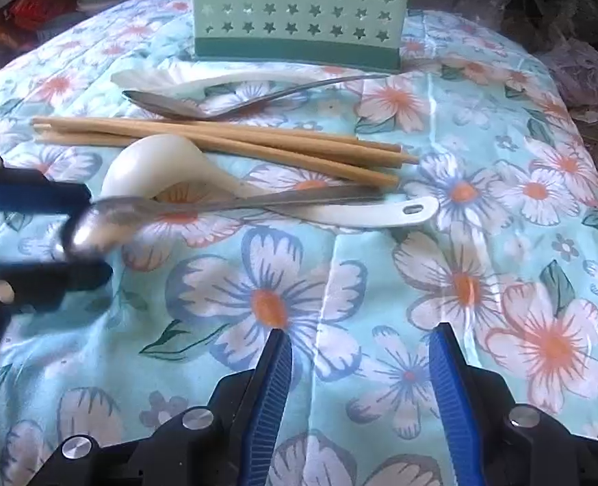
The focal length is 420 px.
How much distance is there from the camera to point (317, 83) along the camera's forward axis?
263 mm

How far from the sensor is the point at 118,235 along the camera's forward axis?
16.9 cm

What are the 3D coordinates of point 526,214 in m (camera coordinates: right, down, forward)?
(0.131, -0.016, 0.218)

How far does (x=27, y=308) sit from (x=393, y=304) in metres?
0.143

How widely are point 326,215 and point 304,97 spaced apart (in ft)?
0.369

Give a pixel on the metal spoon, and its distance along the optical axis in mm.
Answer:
(102,226), 166 mm

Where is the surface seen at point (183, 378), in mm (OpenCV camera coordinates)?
(-41, 46, 136)

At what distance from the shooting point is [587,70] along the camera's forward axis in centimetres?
53.5

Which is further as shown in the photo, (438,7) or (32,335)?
(438,7)

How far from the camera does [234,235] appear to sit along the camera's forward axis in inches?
7.22

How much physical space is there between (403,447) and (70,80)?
36.4cm

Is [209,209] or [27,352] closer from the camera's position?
[27,352]

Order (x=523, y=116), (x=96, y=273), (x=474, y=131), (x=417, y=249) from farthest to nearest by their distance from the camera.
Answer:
(x=523, y=116) > (x=474, y=131) > (x=417, y=249) > (x=96, y=273)

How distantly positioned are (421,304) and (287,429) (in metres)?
0.079

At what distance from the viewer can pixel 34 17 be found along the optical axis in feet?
2.363

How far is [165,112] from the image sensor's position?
0.834 feet

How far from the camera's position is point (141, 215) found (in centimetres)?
18.0

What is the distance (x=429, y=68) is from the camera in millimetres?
322
